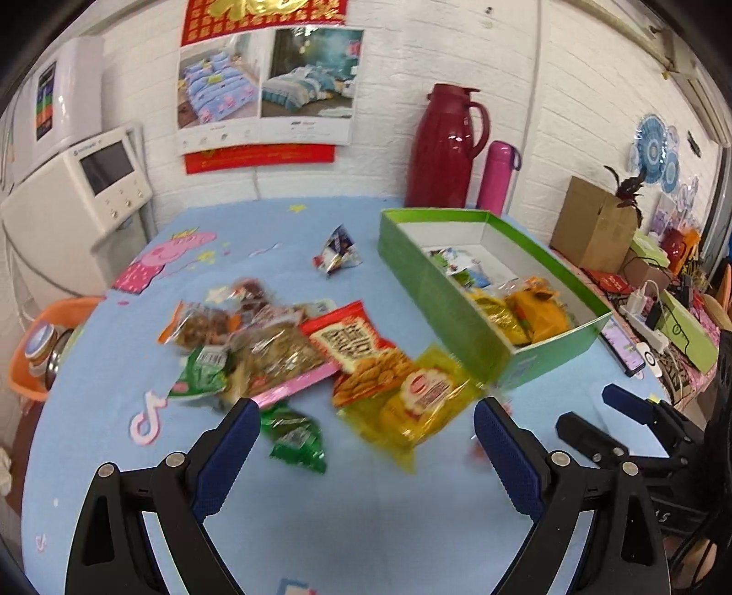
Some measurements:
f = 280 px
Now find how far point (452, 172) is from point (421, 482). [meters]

approximately 0.532 metres

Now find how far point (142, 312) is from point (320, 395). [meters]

approximately 0.280 metres

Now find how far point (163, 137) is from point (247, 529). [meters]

approximately 0.756 metres

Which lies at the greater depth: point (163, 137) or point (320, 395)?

point (163, 137)

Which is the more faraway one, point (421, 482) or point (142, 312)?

point (142, 312)

